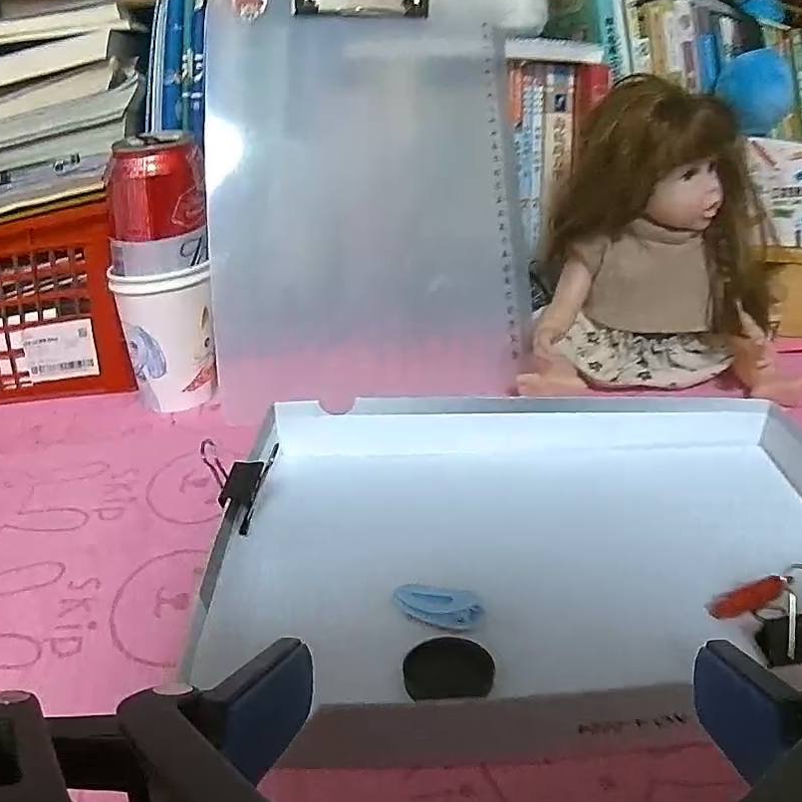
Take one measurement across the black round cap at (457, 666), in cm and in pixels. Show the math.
Real size ≈ 3.4 cm
Edges: (403, 671), (494, 664)
Apparent size = √((494 − 403)² + (671 − 664)²) = 91 px
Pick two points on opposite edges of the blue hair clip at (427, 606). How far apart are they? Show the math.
Real size ≈ 3.7 cm
Edges: (393, 602), (483, 613)
Apparent size = √((483 − 393)² + (613 − 602)²) = 91 px
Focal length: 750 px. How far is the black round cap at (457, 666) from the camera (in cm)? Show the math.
Distance from the camera = focal length × real size / apparent size = 750 × 3.4 / 91 = 28.0 cm
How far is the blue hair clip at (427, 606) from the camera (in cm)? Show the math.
Distance from the camera = focal length × real size / apparent size = 750 × 3.7 / 91 = 30.5 cm
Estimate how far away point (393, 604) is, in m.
0.304
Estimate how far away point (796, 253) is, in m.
0.615
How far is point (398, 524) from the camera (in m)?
0.357
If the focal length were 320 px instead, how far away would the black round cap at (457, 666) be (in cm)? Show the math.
Distance from the camera = focal length × real size / apparent size = 320 × 3.4 / 91 = 12.0 cm
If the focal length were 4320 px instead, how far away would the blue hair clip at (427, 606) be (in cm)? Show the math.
Distance from the camera = focal length × real size / apparent size = 4320 × 3.7 / 91 = 175.6 cm
